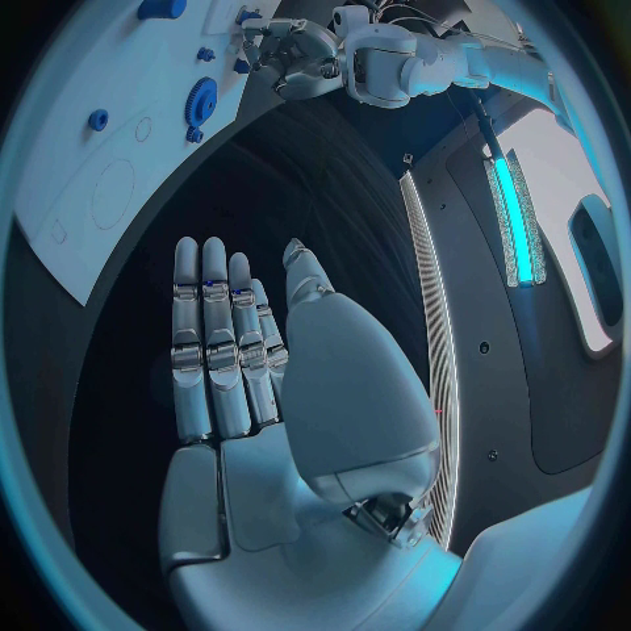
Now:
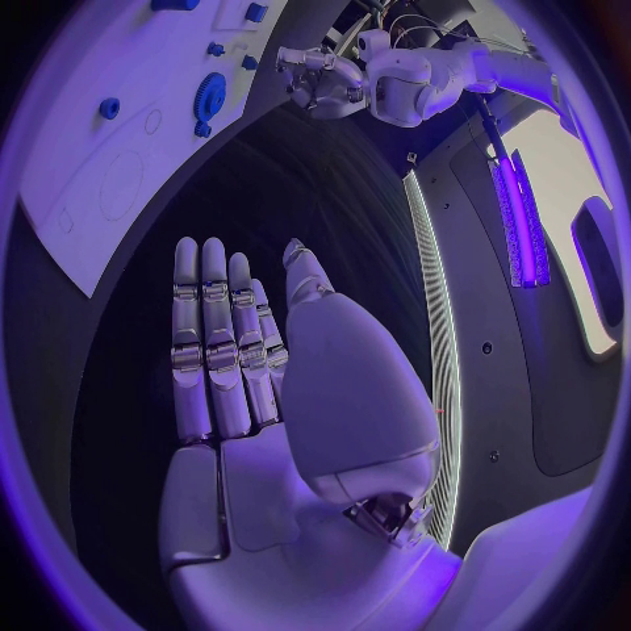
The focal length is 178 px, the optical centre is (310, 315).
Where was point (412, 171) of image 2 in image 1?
[408, 172]
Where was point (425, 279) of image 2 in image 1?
[422, 280]
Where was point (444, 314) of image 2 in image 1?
[442, 317]
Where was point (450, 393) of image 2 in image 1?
[447, 394]
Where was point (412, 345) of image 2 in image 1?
[409, 346]
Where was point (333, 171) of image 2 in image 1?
[328, 173]
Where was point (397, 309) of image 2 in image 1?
[394, 311]
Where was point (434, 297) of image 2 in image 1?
[431, 300]
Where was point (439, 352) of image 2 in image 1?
[437, 354]
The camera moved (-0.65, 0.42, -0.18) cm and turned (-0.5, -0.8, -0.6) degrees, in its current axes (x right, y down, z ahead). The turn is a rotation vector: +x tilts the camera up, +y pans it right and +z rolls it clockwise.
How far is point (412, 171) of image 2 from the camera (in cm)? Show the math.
Match in image 1: (408, 172)
Lens distortion: too large to triangulate
Depth ≈ 228.1 cm
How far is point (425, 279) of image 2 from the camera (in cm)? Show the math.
Match in image 1: (422, 280)
Lens distortion: too large to triangulate
Depth ≈ 148.3 cm
